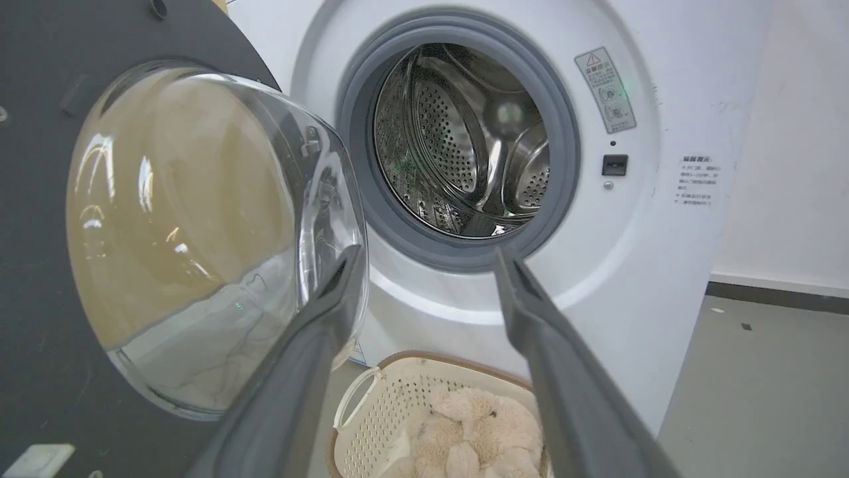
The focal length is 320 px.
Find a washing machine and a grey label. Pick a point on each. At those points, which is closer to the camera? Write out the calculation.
Washing machine: pixel (637, 218), depth ≈ 34.3 cm
Grey label: pixel (604, 90), depth ≈ 31.1 cm
Depths: 31.1 < 34.3
Answer: grey label
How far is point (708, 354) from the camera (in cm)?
67.0
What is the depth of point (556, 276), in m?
0.429
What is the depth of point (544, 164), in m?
0.744
